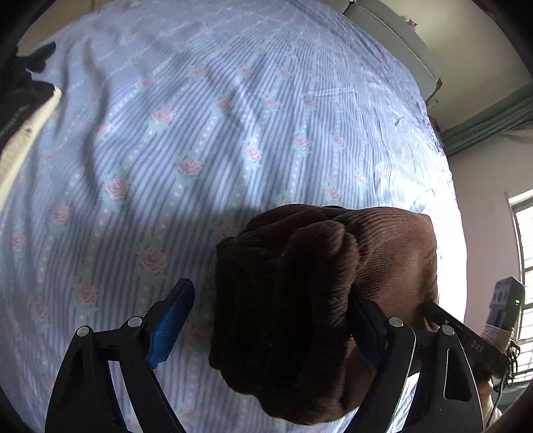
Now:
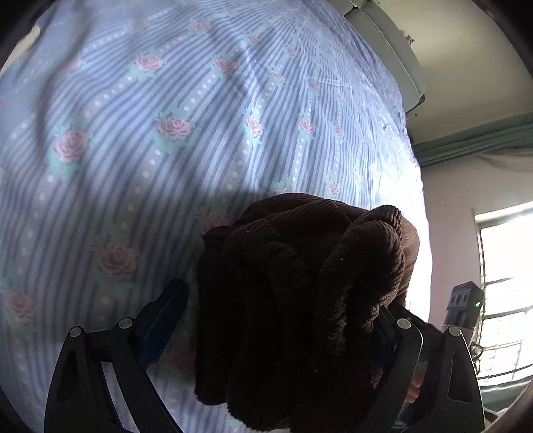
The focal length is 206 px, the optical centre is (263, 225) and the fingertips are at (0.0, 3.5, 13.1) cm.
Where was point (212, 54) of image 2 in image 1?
[211, 97]
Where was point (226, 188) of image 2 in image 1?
[232, 206]
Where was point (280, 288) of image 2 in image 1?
[253, 281]
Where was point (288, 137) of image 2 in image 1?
[285, 156]
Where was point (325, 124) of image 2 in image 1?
[322, 136]
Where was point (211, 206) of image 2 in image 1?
[222, 219]
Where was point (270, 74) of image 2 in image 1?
[264, 102]
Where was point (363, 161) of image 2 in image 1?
[368, 162]
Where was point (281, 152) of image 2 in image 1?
[279, 170]
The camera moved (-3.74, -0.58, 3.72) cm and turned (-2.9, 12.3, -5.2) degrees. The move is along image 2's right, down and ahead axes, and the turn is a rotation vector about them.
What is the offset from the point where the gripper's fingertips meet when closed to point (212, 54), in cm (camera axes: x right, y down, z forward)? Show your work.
In image 1: (211, 97)
Lens distortion: too large to triangulate
Depth ≈ 13.0 cm
Right of the camera ≈ -4.5 cm
Down from the camera ≈ -15.1 cm
Offset = (right, down, depth) - fingertips = (-4.5, -15.1, 13.0) - (0.0, 3.5, 13.1) = (-4.5, -18.6, -0.1) cm
If I closed now, would that point be between the fingertips? no
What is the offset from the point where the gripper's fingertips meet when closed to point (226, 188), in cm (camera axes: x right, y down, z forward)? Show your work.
In image 1: (232, 206)
Lens distortion: small
Without the rotation = (232, 206) rotated by (2.9, -12.3, 5.2) degrees = (187, 189)
Disparity in x = 187 - 226 = -39 px
Pixels from centre = 187 - 263 = -76 px
Depth = (focal length × move right - pixels from centre × move ahead) / disparity = (206 × (-3.74) - (-76) × 3.72) / (-39) = (-770.44 - (-282.72)) / (-39) = -487.72 / (-39) = 12.5 cm
Right of the camera = (x - centre x) × depth / focal length = (226 - 263) × 12.5 / 206 = -2.2 cm
Down from the camera = (y - centre y) × depth / focal length = (188 - 225) × 12.5 / 206 = -2.2 cm
Offset = (right, down, depth) - fingertips = (-2.2, -2.2, 12.5) - (0.0, 3.5, 13.1) = (-2.2, -5.7, -0.6) cm
If I closed now, would that point be between the fingertips? no
